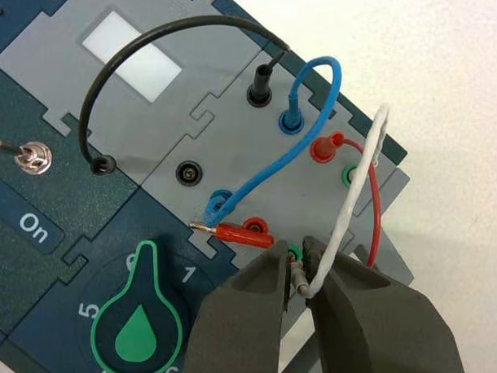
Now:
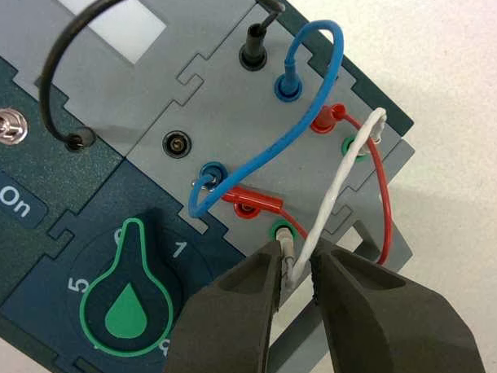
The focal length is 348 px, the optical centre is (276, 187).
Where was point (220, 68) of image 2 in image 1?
[229, 105]
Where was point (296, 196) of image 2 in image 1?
[300, 222]
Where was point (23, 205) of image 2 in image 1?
[41, 231]
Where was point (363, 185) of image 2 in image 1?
[363, 211]
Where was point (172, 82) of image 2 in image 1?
[186, 118]
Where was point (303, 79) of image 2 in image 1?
[304, 114]
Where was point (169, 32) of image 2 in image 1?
[185, 75]
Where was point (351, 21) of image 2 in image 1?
[346, 73]
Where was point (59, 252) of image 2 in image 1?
[72, 278]
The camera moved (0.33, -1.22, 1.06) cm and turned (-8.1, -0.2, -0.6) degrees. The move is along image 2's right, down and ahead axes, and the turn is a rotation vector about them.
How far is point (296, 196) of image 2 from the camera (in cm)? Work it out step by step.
Same point in image 1: (300, 222)
Lens distortion: small
With the camera's turn undone = (300, 222) rotated by (8.1, 0.2, 0.6) degrees = (301, 173)
Disparity in y = 173 - 196 = -23 px
Pixels from centre = 173 - 187 = -14 px
Depth = (focal length * move down - pixels from centre * move ahead) / disparity = (348 * (-1.22) - (-14) * 1.06) / (-23) = (-424.56 - (-14.84)) / (-23) = -409.72 / (-23) = 17.8 cm
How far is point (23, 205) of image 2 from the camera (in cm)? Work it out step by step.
Same point in image 1: (41, 231)
Lens distortion: small
With the camera's turn undone = (41, 231) rotated by (8.1, 0.2, 0.6) degrees = (44, 179)
Disparity in y = 179 - 205 = -26 px
Pixels from centre = 179 - 187 = -8 px
Depth = (focal length * move down - pixels from centre * move ahead) / disparity = (348 * (-1.22) - (-8) * 1.06) / (-26) = (-424.56 - (-8.48)) / (-26) = -416.08 / (-26) = 16.0 cm
